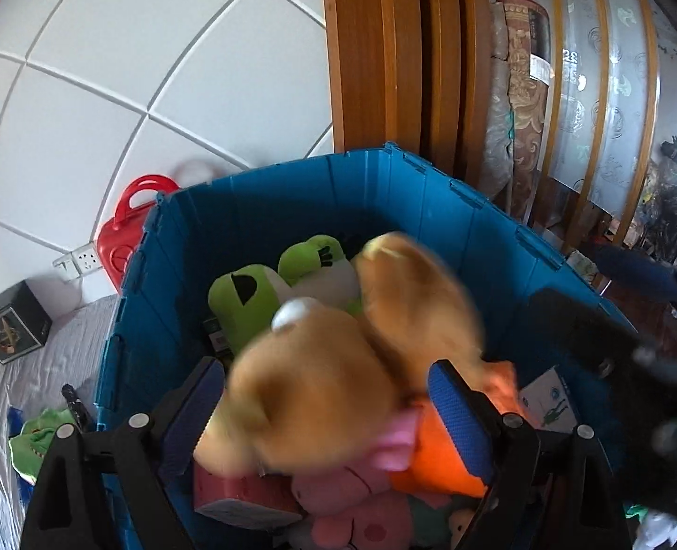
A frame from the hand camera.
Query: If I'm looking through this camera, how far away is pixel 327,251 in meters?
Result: 0.337 m
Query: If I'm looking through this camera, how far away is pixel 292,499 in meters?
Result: 0.186 m
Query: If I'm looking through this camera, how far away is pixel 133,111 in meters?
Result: 0.448 m
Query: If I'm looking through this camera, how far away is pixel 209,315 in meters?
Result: 0.404 m
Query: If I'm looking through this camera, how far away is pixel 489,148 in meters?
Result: 0.781 m
